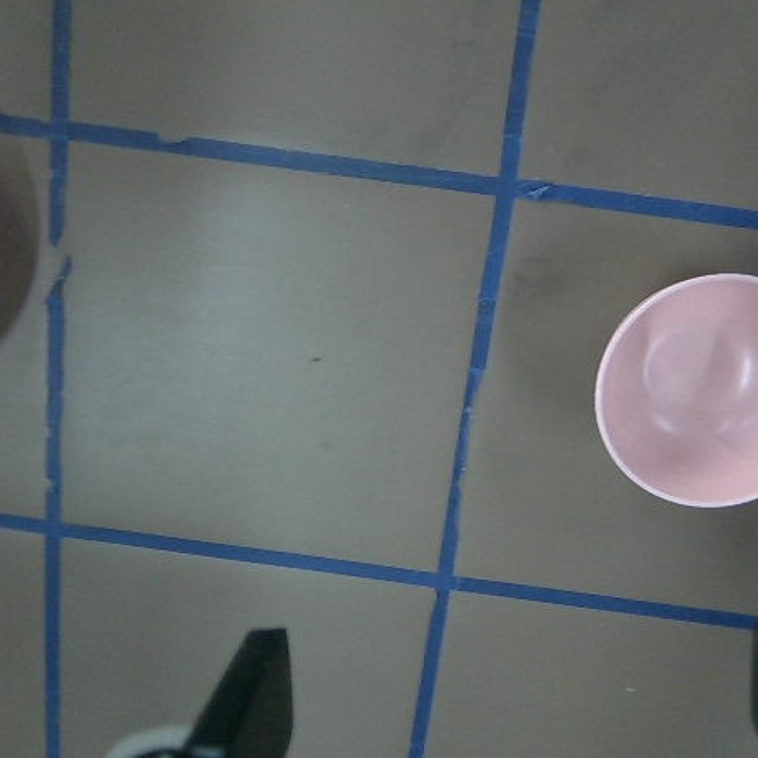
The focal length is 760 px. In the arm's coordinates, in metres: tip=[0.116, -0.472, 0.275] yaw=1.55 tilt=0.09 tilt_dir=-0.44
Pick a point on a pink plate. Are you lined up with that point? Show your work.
Pink plate: at (721, 374)
Going straight down, the gripper lands at: (501, 379)
Gap right in the image ≈ 0.123 m
Gap up in the image ≈ 0.002 m
Image right, in the arm's axes = (cos(yaw), sin(yaw)) = (cos(1.55), sin(1.55)) = (0.021, 1.000)
Image up, in the arm's axes = (-sin(yaw), cos(yaw)) = (-1.000, 0.021)
Move = gap right × image right + gap up × image up = 0.123 × (0.021, 1.000) + 0.002 × (-1.000, 0.021) = (0.001, 0.123) m
Target = tip + move = (0.116, -0.472) + (0.001, 0.123) = (0.117, -0.349) m
Length of the move = √(0.001² + 0.123²) = 0.123 m
Lined up (within 0.02 m)? 0.123 ≥ 0.02, so no
